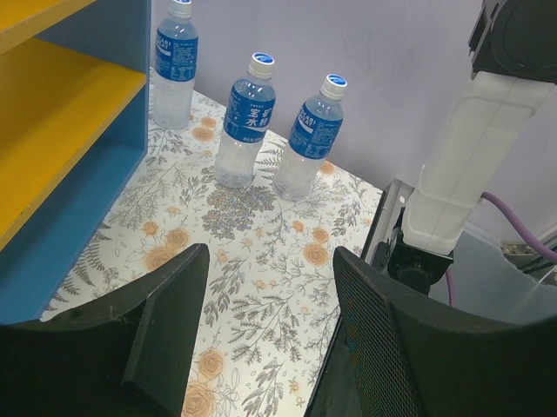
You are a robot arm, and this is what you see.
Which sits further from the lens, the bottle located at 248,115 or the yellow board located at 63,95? The bottle.
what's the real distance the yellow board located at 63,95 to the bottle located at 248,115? Approximately 21.6 centimeters.
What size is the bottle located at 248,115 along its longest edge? Approximately 20.8 centimeters.
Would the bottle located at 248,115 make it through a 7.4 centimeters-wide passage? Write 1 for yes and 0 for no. 1
